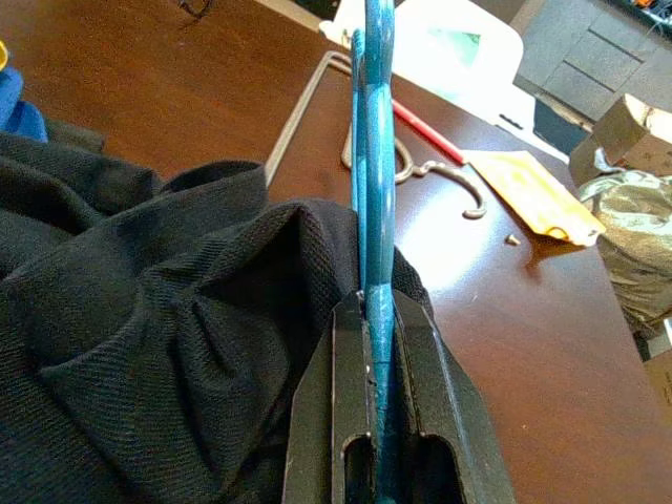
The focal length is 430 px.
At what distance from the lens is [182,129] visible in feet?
0.978

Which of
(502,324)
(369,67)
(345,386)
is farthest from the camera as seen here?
(502,324)

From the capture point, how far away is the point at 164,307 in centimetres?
12.0

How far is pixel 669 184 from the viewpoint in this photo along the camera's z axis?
1.403 metres

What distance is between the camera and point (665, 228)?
4.318 ft

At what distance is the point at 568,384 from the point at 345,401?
29.1cm

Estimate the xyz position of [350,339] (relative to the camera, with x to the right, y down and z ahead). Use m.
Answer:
(0.002, 0.018, 0.082)

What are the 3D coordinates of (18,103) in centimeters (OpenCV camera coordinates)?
(-16.0, -7.2, 20.9)

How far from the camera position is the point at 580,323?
351 mm

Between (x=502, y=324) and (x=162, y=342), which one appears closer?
(x=162, y=342)

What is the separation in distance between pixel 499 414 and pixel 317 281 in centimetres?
20.4

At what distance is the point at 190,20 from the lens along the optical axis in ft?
1.335

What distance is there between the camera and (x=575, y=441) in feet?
0.877

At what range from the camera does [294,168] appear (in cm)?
32.1

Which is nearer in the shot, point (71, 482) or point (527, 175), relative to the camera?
point (71, 482)

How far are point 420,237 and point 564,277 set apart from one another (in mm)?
156

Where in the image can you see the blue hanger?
(375,210)

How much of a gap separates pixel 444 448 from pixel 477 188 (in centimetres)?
38.7
